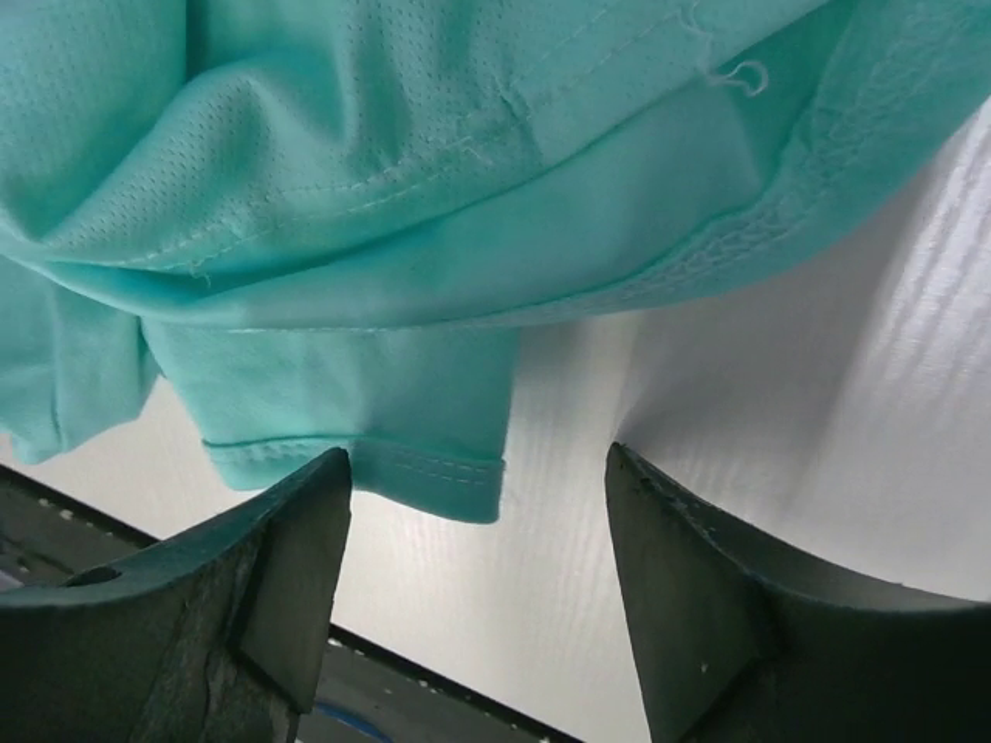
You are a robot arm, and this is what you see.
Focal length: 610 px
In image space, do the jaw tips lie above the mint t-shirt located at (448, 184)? no
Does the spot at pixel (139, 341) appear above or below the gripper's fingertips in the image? above
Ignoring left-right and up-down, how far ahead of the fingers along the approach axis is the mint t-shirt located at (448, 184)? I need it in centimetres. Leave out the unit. 1.1
